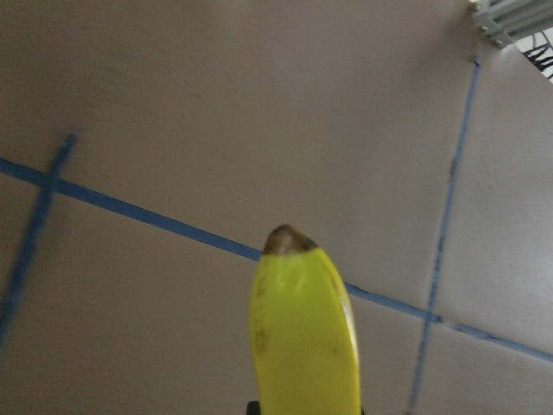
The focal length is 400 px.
- Camera-to-spot at pixel [395, 134] range?
1) 11.7 cm
2) 18.3 cm
3) 44.7 cm
4) 28.6 cm
- 3
- Of the two, the spot at pixel [520, 276] and the spot at pixel [422, 105], which is closest to the camera?
1) the spot at pixel [422, 105]
2) the spot at pixel [520, 276]
- 1
- Pick the farther one: the spot at pixel [511, 275] or the spot at pixel [241, 84].
1) the spot at pixel [511, 275]
2) the spot at pixel [241, 84]
- 1
- does the spot at pixel [232, 98] sit further than 30 cm away from the lens
1) Yes
2) No
- 1
